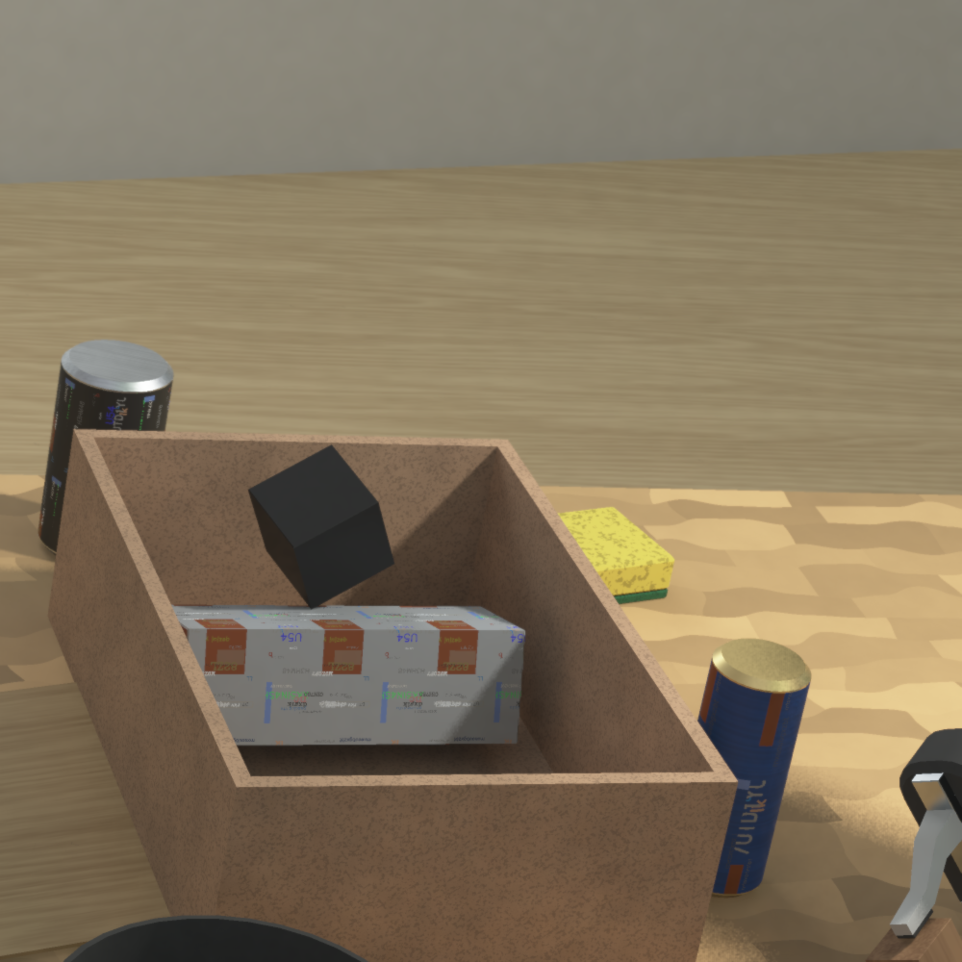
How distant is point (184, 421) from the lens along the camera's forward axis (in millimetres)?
3952

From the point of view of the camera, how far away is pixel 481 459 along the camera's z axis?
213.6 centimetres

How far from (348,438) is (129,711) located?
0.256 metres

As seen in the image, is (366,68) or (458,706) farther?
(366,68)

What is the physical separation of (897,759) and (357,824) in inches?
18.52

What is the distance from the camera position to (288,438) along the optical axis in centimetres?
209.6

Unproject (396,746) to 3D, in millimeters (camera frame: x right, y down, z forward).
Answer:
(-47, 148, 2037)

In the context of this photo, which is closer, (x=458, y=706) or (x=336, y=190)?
(x=458, y=706)

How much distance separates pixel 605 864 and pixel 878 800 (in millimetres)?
304

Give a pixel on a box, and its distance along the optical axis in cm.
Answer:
(359, 672), 198.0 cm

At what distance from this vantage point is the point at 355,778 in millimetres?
1765

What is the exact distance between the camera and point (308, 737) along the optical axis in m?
1.976

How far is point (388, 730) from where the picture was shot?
6.531 feet

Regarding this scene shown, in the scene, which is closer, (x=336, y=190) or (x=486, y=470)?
(x=486, y=470)

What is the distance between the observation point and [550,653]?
2.048m

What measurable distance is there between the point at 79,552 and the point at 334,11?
2625 millimetres

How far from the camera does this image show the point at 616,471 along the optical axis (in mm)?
4030

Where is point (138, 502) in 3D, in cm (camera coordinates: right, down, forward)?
(-19.5, 1.2, 208.1)
